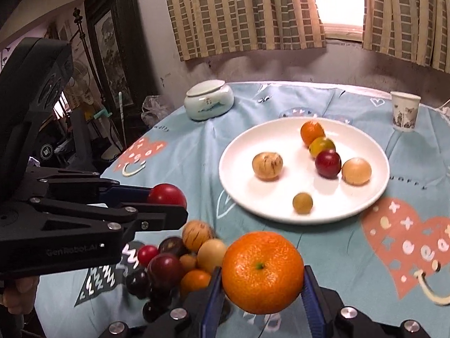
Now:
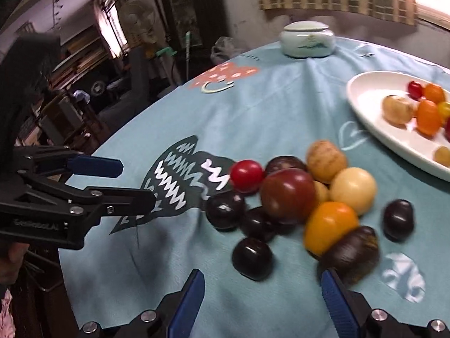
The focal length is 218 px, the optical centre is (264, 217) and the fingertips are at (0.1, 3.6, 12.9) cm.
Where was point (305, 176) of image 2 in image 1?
[172, 258]
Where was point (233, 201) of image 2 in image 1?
[140, 277]
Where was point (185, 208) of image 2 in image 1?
[115, 284]
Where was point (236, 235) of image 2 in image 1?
[145, 299]
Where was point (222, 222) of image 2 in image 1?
[136, 292]
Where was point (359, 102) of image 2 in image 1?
[233, 168]
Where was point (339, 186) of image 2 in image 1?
[200, 256]
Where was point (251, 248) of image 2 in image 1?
[150, 308]
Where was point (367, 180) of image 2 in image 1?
[218, 249]
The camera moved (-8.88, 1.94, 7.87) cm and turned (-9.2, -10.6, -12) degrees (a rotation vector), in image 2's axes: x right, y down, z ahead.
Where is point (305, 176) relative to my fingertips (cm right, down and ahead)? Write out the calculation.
Same point in image 1: (172, 258)
Lens distortion: too large to triangulate
Estimated depth ≈ 14.4 cm
Right of the camera = (x - centre x) * depth / focal length = (305 - 264) * 14.4 / 218 = 2.7 cm
Down from the camera = (y - centre y) * depth / focal length = (176 - 217) * 14.4 / 218 = -2.7 cm
Offset = (right, down, depth) - fingertips = (2.7, -2.7, 14.4) - (0.1, 3.6, 12.9) = (2.6, -6.3, 1.5) cm
Between the fingers? no
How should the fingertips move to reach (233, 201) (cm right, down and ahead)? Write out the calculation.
Same point in image 1: (140, 277)
Lens distortion: too large to triangulate
Estimated depth ≈ 17.6 cm
Right of the camera = (x - centre x) * depth / focal length = (233 - 264) * 17.6 / 218 = -2.5 cm
Down from the camera = (y - centre y) * depth / focal length = (201 - 217) * 17.6 / 218 = -1.3 cm
Offset = (right, down, depth) - fingertips = (-2.5, -1.3, 17.6) - (0.1, 3.6, 12.9) = (-2.6, -4.9, 4.7) cm
Between the fingers? no
